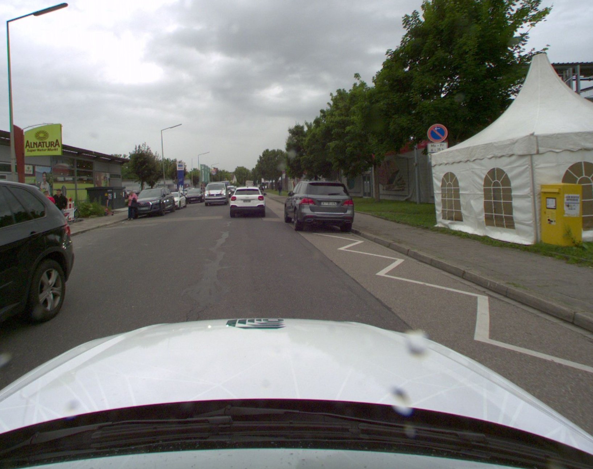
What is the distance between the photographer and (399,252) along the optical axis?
893cm

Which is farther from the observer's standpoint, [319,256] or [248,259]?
[319,256]

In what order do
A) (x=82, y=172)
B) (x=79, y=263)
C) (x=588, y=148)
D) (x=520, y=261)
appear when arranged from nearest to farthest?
(x=79, y=263) → (x=520, y=261) → (x=588, y=148) → (x=82, y=172)

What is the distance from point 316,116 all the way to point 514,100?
962 inches

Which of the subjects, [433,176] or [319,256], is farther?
[433,176]

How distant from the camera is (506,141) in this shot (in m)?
8.55

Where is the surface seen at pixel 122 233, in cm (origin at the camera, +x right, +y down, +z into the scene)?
(-624, 1, 1197)

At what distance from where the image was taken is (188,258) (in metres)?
7.39

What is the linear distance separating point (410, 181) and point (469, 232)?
48.7ft

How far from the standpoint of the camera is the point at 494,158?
9026 millimetres

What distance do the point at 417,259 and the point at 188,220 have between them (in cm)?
1106

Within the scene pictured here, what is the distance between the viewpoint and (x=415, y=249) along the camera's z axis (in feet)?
28.2

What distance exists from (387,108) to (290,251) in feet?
31.5

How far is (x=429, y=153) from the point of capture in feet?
39.0

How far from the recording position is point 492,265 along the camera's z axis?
278 inches

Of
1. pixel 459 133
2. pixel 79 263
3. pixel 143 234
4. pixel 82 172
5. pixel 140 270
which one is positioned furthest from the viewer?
pixel 82 172

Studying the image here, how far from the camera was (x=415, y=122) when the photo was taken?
1445 centimetres

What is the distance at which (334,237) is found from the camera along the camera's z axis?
35.6 feet

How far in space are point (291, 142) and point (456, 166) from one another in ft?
105

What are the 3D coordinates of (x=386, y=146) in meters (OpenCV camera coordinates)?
(3.98, -3.89, 16.05)

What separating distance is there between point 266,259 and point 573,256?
18.4 feet

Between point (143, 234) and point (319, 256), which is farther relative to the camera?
point (143, 234)

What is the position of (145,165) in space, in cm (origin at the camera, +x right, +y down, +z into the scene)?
(-1616, -709, 3514)
